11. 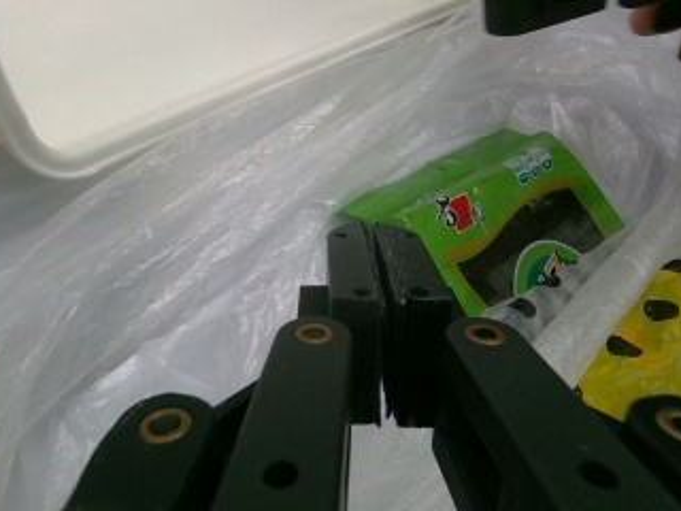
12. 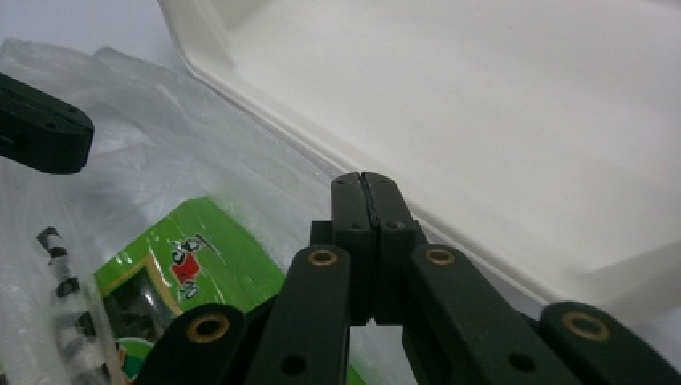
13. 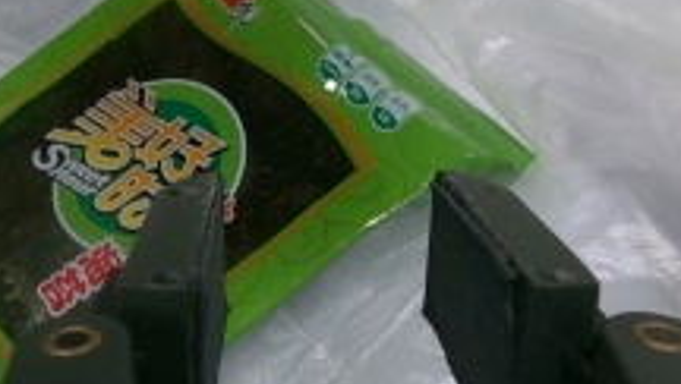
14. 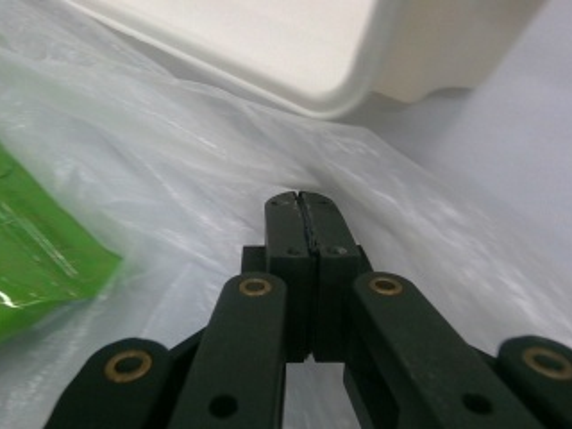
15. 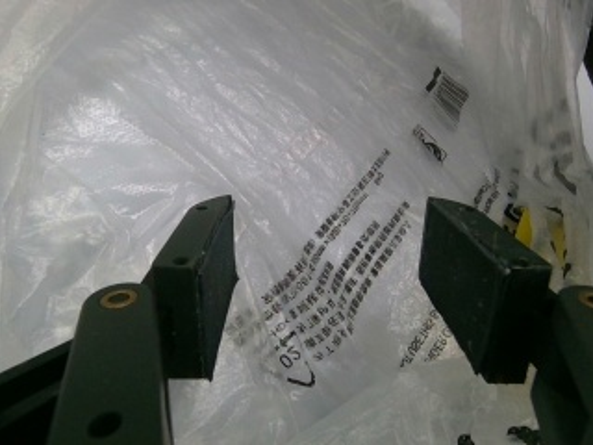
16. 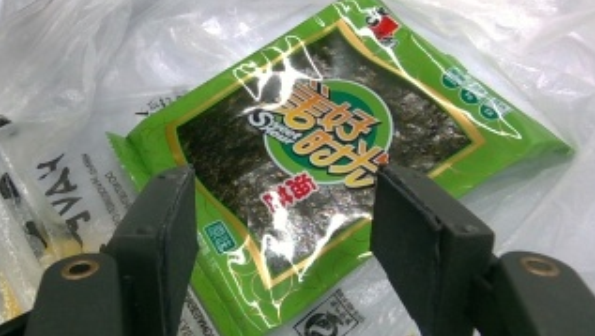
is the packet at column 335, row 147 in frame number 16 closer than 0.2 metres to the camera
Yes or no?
Yes
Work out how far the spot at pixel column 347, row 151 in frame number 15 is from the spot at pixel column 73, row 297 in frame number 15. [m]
0.115
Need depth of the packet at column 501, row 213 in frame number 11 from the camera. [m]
0.169
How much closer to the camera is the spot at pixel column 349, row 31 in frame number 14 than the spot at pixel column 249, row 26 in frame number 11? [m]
0.050
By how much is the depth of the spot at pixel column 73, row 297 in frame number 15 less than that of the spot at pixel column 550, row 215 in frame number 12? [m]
0.052
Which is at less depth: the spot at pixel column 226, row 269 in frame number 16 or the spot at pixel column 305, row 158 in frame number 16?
spot at pixel column 226, row 269 in frame number 16
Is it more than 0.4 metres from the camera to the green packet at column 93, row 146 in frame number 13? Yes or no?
No
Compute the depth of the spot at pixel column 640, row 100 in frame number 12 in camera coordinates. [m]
0.171
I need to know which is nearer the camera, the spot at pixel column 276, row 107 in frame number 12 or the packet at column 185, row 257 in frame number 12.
packet at column 185, row 257 in frame number 12
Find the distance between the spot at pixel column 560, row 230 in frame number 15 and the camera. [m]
0.171
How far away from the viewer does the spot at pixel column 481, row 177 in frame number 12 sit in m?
0.166
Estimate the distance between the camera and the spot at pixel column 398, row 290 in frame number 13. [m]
0.161
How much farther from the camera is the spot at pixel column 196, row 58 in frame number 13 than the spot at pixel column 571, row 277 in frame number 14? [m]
0.075
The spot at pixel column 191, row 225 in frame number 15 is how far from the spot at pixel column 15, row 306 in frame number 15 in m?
0.048
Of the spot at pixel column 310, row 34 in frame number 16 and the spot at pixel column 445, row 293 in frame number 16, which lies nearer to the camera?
spot at pixel column 445, row 293 in frame number 16
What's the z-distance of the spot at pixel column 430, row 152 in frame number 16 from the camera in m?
0.154
